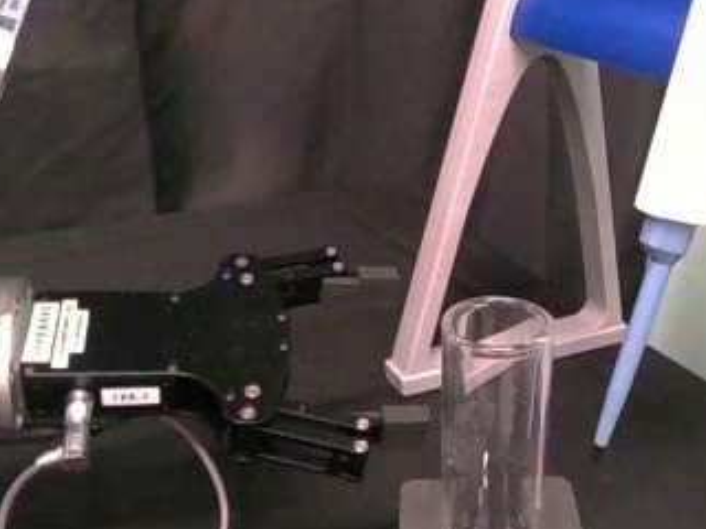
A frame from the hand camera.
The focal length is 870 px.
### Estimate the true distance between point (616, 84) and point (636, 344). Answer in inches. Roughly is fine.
Approx. 22 in

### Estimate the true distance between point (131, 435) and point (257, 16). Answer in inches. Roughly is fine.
Approx. 16 in

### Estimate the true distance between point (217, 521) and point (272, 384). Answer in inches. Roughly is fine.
Approx. 5 in

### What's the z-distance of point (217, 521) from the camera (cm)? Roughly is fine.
Approx. 41 cm

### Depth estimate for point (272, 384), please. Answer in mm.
Approx. 328 mm

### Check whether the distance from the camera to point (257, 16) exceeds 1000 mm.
No

